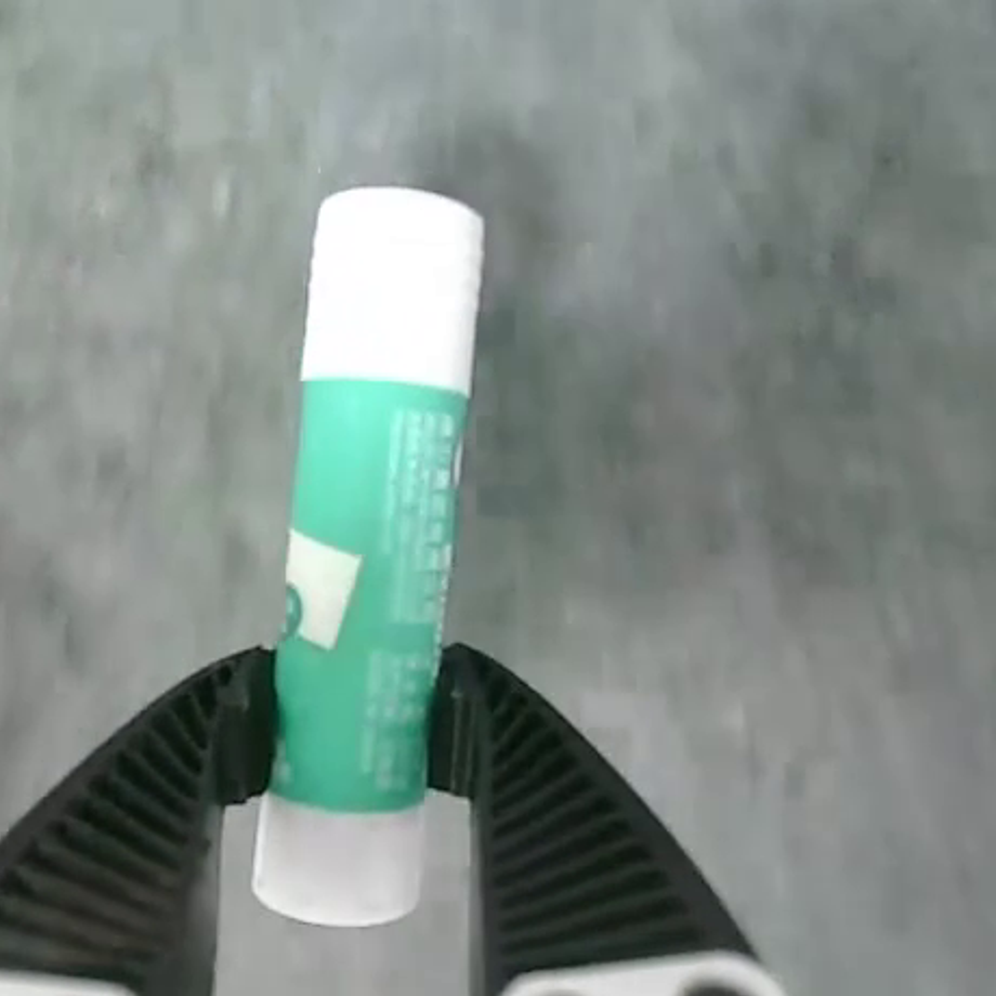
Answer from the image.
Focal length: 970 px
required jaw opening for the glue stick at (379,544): 2.0 cm
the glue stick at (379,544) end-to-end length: 9.0 cm
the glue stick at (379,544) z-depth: 11.8 cm
